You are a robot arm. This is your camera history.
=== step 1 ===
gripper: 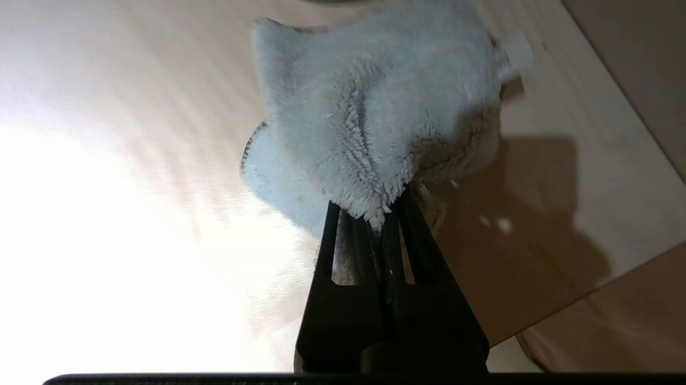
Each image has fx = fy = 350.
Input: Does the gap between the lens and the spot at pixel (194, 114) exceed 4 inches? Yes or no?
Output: Yes.
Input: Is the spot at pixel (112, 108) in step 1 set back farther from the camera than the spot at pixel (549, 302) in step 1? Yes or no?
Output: Yes.
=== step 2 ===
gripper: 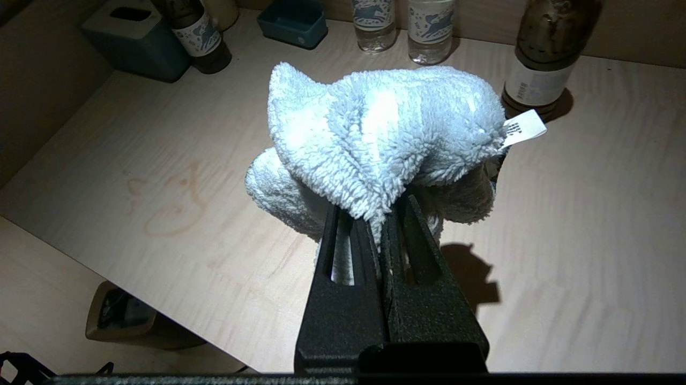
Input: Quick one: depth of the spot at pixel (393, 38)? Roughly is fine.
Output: About 21 inches.
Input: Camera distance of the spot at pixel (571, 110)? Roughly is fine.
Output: About 17 inches.
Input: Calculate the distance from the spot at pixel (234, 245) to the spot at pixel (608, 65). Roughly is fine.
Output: About 21 inches.
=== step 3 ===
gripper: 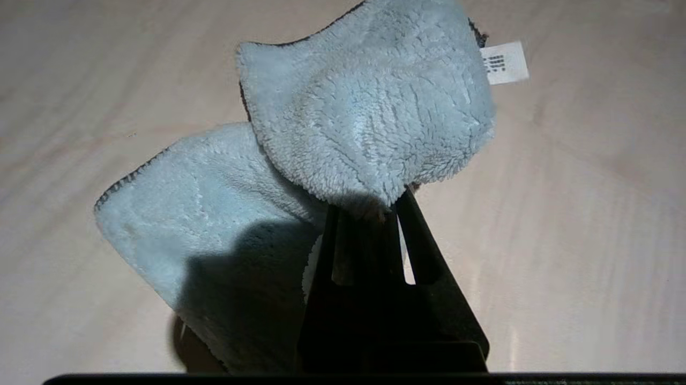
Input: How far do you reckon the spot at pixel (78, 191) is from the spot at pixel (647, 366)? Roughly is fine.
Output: About 11 inches.
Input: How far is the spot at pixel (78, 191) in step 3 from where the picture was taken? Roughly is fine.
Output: About 6 inches.
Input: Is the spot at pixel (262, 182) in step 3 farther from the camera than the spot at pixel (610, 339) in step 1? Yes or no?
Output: No.
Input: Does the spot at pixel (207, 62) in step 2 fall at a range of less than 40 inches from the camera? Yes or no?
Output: Yes.
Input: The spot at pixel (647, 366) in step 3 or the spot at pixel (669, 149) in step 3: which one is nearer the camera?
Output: The spot at pixel (647, 366) in step 3.
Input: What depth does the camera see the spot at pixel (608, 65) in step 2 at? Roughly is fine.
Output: About 18 inches.
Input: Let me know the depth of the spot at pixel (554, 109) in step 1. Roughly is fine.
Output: About 9 inches.
